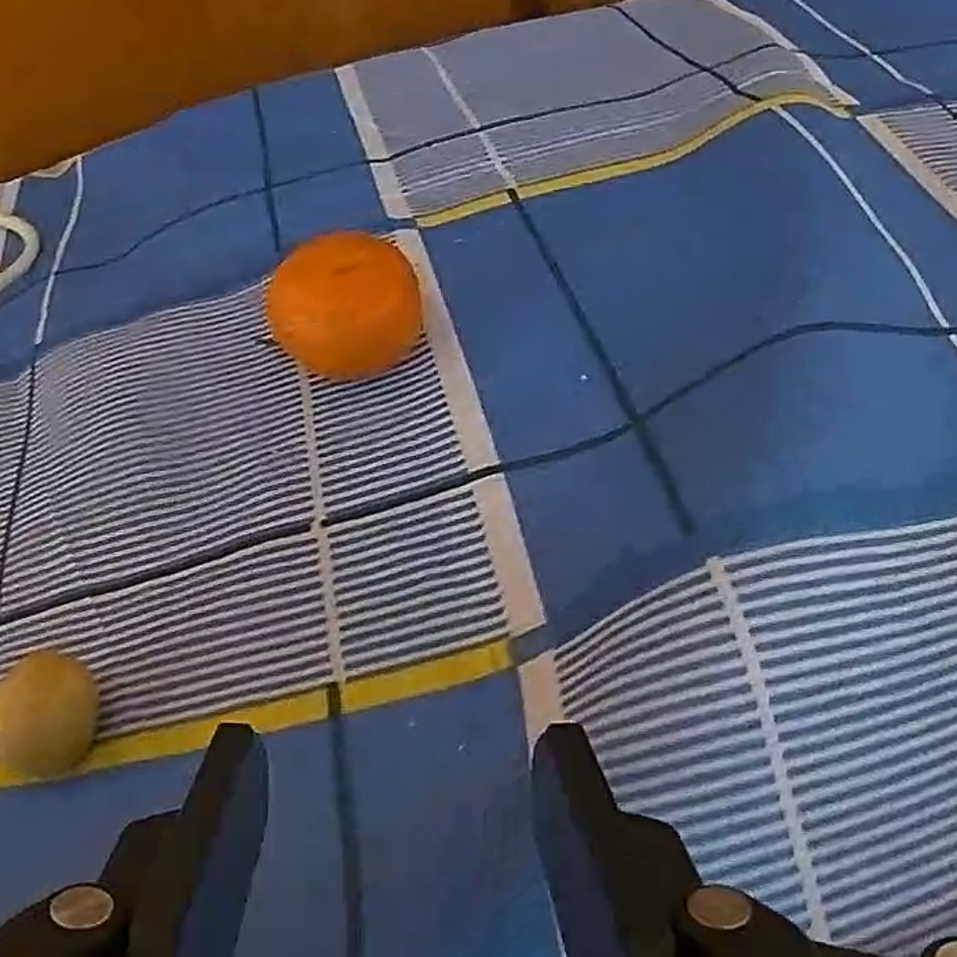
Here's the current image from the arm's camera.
If the rough tan ball near [44, 704] were shoved sideways into the orange near [343, 306], which side of the rough tan ball near [44, 704] would take the hit, right or left, as the camera sees it?
right

If this image were a map with north pointing up, which of the orange near [343, 306] or the rough tan ball near [44, 704] would lie further north?
the orange

From the camera's view, which of right or left makes the statement 'the rough tan ball near [44, 704] lies to the ___ of the orange near [343, 306]' untrue?
right

With a dark bar growing down from the image's top, would the rough tan ball near [44, 704] stay uncovered longer than the orange near [343, 306]?
yes

